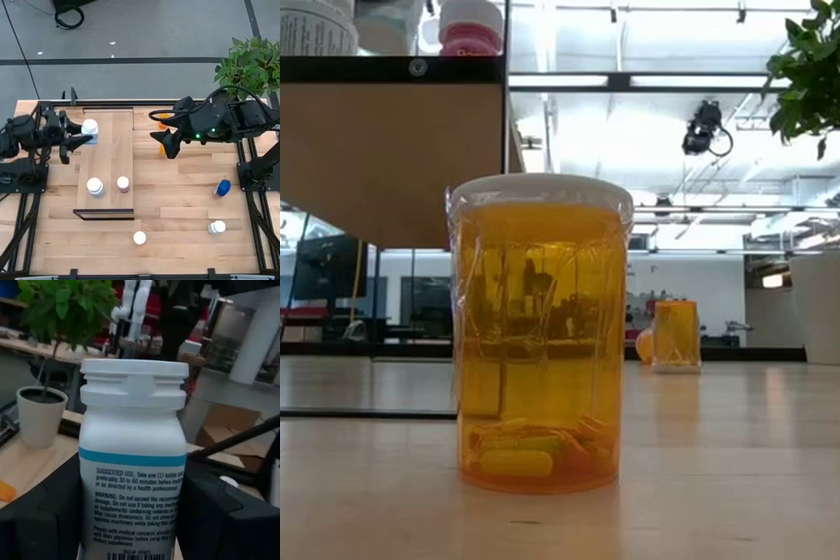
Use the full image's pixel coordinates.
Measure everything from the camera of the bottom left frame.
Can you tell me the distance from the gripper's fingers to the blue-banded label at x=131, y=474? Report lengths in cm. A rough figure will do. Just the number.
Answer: 3
